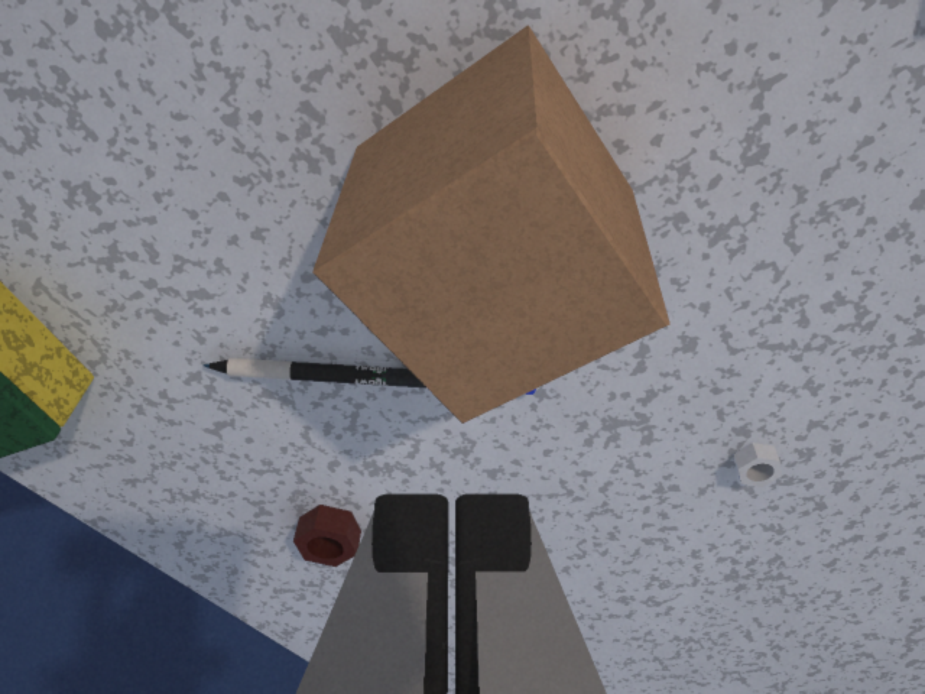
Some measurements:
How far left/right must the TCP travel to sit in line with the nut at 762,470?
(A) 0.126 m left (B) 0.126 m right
(B) 0.126 m right
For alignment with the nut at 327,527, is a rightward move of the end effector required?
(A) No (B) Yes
(A) No
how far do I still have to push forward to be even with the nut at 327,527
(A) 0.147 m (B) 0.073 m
(A) 0.147 m
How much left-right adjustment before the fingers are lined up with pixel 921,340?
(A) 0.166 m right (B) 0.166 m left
(A) 0.166 m right
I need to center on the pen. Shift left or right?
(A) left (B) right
(A) left
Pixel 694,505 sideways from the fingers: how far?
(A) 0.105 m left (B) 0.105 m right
(B) 0.105 m right
